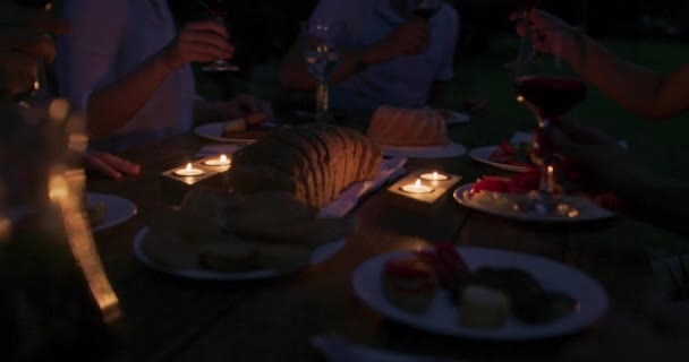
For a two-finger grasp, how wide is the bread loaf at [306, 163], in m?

0.107 m

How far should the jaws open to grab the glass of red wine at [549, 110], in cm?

8.3 cm

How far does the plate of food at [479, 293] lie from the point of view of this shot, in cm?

97.5 cm

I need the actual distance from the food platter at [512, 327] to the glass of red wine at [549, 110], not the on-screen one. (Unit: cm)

43.0 cm

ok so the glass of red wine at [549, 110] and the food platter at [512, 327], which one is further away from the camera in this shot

the glass of red wine

